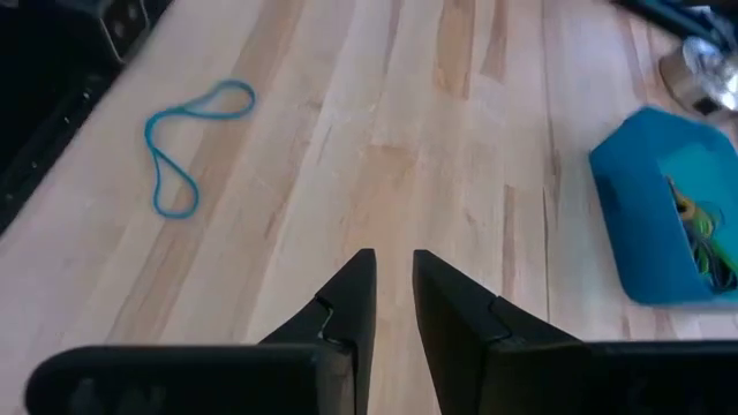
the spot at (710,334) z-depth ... 35 cm
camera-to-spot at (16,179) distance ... 22 cm
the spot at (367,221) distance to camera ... 28 cm
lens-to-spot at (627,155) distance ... 35 cm
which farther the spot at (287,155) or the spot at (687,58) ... the spot at (687,58)
